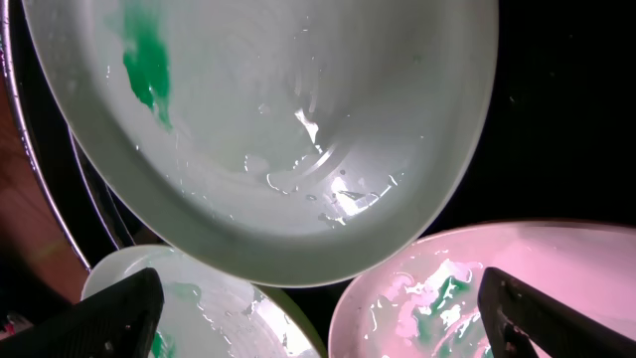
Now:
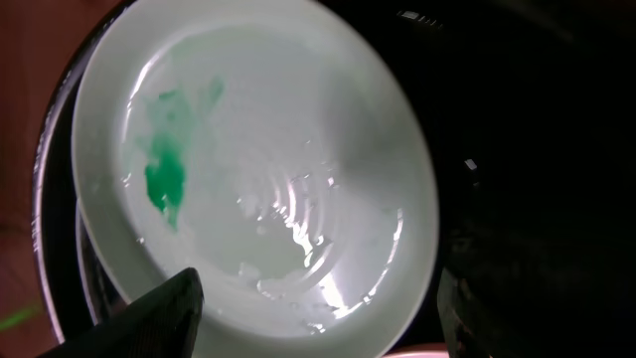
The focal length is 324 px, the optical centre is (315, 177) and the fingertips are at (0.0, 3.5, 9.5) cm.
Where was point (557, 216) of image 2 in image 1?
out of view
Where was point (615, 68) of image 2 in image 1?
out of view
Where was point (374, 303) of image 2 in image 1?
[404, 185]
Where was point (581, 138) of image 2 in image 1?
out of view
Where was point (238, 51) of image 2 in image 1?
out of view
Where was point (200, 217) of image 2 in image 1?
[193, 108]
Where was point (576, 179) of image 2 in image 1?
out of view
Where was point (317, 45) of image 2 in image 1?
out of view
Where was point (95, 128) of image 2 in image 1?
[54, 8]
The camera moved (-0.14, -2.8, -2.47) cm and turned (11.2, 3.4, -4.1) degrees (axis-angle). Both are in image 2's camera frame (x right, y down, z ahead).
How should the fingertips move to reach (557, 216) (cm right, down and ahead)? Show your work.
Same point in image 1: out of view, so can't triangulate
Estimated depth ≈ 11.5 cm
Right of the camera = (x - centre x) * depth / focal length = (557 - 315) * 11.5 / 324 = 8.6 cm
Down from the camera = (y - centre y) * depth / focal length = (216 - 177) * 11.5 / 324 = 1.4 cm
From the fingertips = (right, down, depth) - fingertips = (8.6, 1.4, 11.5) - (0.0, 3.5, 9.5) = (8.6, -2.1, 2.0) cm
Is that point where the fingertips would close? no
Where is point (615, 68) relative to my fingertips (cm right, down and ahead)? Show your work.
Same point in image 1: out of view, so can't triangulate
Estimated depth ≈ 9.9 cm
Right of the camera = (x - centre x) * depth / focal length = (615 - 315) * 9.9 / 324 = 9.2 cm
Down from the camera = (y - centre y) * depth / focal length = (68 - 177) * 9.9 / 324 = -3.3 cm
From the fingertips = (right, down, depth) - fingertips = (9.2, -3.3, 9.9) - (0.0, 3.5, 9.5) = (9.2, -6.8, 0.4) cm
Is that point where the fingertips would close? no
